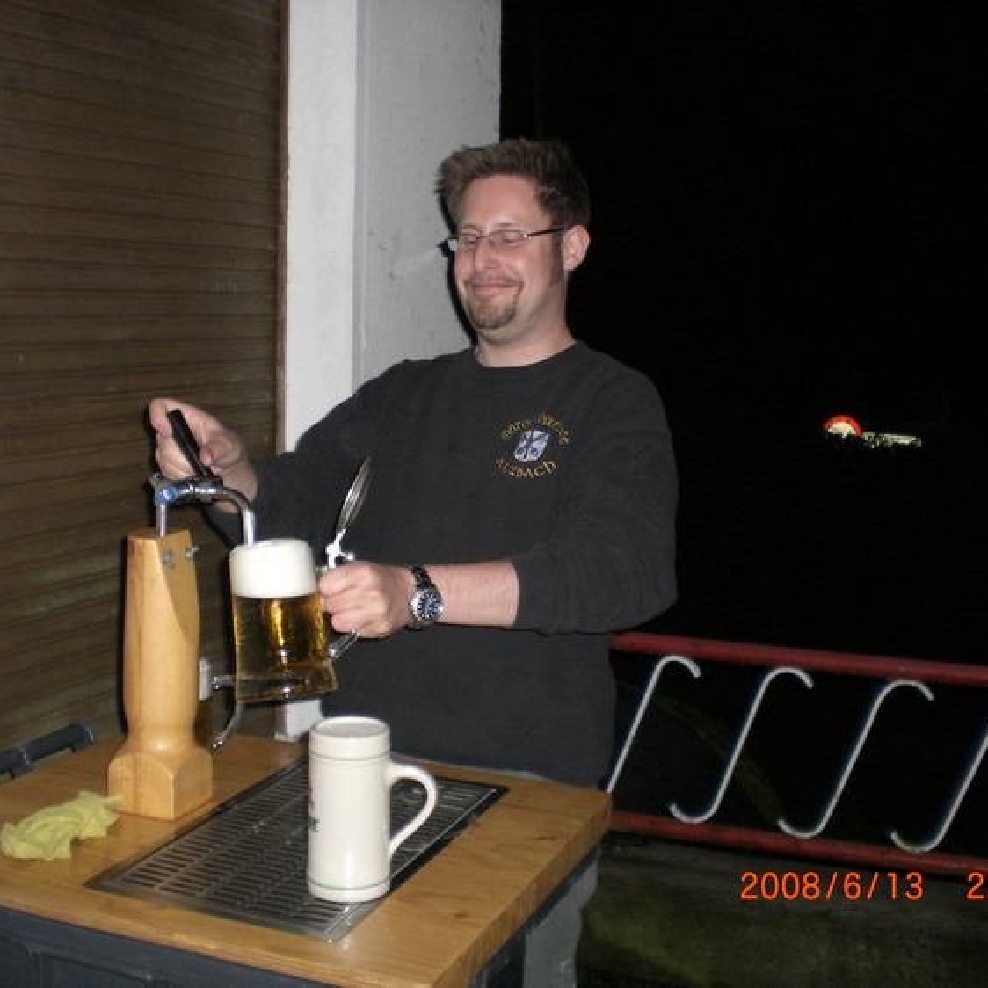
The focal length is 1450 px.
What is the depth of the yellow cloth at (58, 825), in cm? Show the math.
Edge pixels: (0, 851), (117, 802)
True size ≈ 13.6 cm
Size in the image = √((117 − 0)² + (851 − 802)²) = 127 px
Distance from the camera = focal length × true size ÷ size in the image = 1450 × 13.6 ÷ 127 = 155.3 cm
